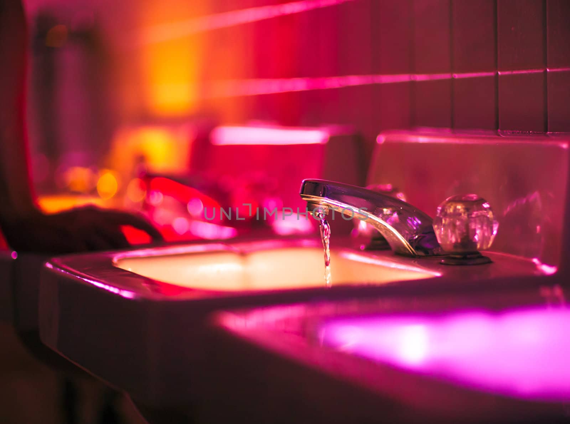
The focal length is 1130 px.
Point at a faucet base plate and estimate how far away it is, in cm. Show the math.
Pixel: (466, 259)
Edges: (441, 259), (490, 259)
Apparent span = 490 − 441 = 49 px
Real span ≈ 4.1 cm
Depth = focal length × real span ÷ apparent span = 1130 × 4.1 ÷ 49 = 94.6 cm
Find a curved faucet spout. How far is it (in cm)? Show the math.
Pixel: (376, 214)
Edges: (303, 182), (442, 251)
Apparent span = √((442 − 303)² + (251 − 182)²) = 155 px
Real span ≈ 13.2 cm
Depth = focal length × real span ÷ apparent span = 1130 × 13.2 ÷ 155 = 96.2 cm
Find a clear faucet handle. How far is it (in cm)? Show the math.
Pixel: (465, 228)
Edges: (464, 194), (466, 262)
Apparent span = √((466 − 464)² + (262 − 194)²) = 68 px
Real span ≈ 5.6 cm
Depth = focal length × real span ÷ apparent span = 1130 × 5.6 ÷ 68 = 93.1 cm
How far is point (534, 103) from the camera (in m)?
0.99
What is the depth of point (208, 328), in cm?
72.2
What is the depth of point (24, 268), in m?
1.07
